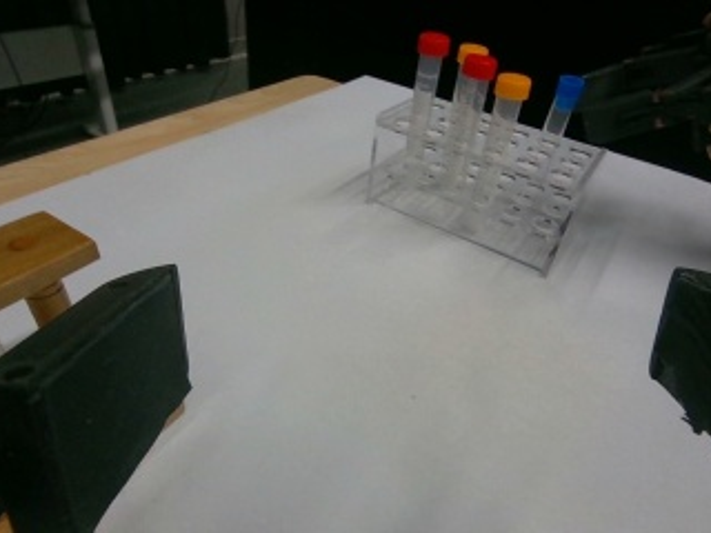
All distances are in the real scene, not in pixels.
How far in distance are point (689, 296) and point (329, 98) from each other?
1.811ft

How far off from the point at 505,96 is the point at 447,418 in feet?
0.647

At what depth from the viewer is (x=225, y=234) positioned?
0.344 metres

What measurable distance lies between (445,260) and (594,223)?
0.513ft

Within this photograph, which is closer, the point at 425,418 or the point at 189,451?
the point at 189,451

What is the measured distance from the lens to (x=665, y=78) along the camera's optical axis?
330 mm

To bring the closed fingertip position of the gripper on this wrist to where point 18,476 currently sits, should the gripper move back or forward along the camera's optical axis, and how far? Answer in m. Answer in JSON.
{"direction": "back", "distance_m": 0.053}

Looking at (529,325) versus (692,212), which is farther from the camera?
(692,212)

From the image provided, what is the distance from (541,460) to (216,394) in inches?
6.25

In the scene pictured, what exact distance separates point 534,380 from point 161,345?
0.229 metres

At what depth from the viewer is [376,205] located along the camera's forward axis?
0.394 metres

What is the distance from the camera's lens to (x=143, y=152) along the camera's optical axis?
47.1 cm

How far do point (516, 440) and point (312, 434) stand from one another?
0.099 meters

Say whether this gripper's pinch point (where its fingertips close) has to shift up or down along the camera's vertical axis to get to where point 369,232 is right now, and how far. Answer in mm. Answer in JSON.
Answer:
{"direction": "up", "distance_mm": 33}

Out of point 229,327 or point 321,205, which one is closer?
point 229,327

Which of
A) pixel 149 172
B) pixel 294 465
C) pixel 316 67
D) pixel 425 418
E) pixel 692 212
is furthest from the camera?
pixel 316 67

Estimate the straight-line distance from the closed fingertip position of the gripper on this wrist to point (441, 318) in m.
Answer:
0.188

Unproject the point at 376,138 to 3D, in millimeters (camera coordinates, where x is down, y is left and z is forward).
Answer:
(-96, -16, 361)

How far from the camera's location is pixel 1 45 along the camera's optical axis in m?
1.385

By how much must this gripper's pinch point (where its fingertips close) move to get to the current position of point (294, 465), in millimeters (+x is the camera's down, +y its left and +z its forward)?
(81, 41, 100)

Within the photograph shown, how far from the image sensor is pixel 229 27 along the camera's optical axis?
2.520 m

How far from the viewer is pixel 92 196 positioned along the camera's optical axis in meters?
0.368

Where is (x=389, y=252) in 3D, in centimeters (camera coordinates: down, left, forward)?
(-1.0, -2.5, 34.5)

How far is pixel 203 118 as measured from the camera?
1.792 feet

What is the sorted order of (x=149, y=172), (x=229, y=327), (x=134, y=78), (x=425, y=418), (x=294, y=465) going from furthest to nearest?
(x=134, y=78) > (x=149, y=172) > (x=229, y=327) > (x=425, y=418) > (x=294, y=465)

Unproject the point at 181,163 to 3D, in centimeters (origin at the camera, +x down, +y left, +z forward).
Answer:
(-8.9, 15.0, 42.1)

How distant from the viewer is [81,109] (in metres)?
1.904
